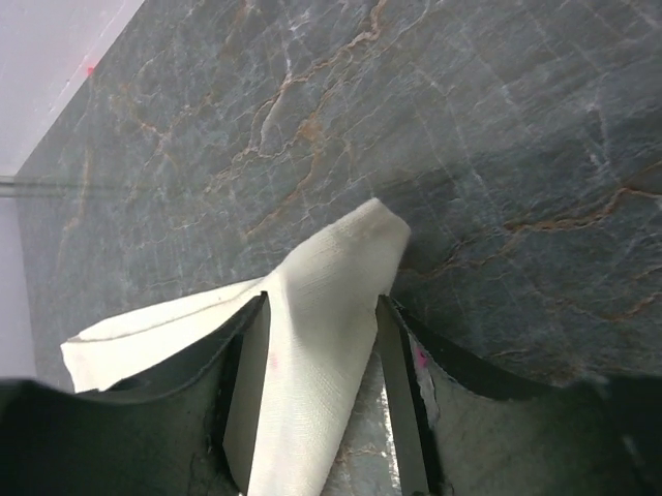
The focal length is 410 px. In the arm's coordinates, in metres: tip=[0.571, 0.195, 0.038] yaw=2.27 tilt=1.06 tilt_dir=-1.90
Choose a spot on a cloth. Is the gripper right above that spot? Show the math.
Cloth: at (325, 288)
Where the gripper would land: (338, 302)
Error right in the picture ≈ -0.006 m
Error up in the picture ≈ 0.005 m
Picture right, in the arm's axes = (cos(yaw), sin(yaw)) = (cos(2.27), sin(2.27)) = (-0.644, 0.765)
Picture up, in the arm's axes = (-sin(yaw), cos(yaw)) = (-0.765, -0.644)
Move = error right * picture right + error up * picture up = -0.006 * (-0.644, 0.765) + 0.005 * (-0.765, -0.644) = (0.000, -0.008) m
Target = tip + move = (0.571, 0.195) + (0.000, -0.008) = (0.571, 0.187) m
Distance to move = sqrt(0.000^2 + (-0.008)^2) = 0.008 m
Lined up (within 0.02 m)? 0.008 < 0.02, so yes
